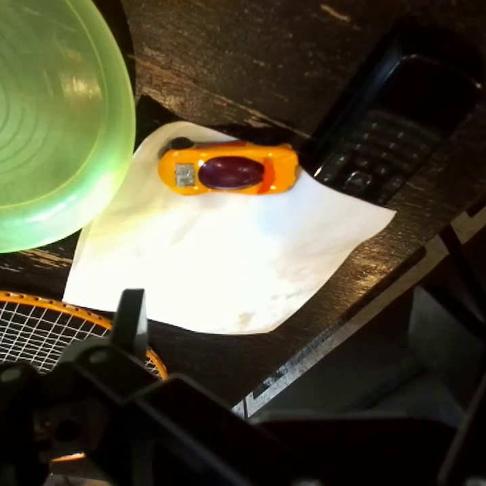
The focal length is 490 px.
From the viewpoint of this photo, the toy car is 26.2 centimetres away.
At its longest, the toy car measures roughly 7.4 centimetres.
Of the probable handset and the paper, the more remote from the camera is the paper.
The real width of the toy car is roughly 2.7 centimetres.
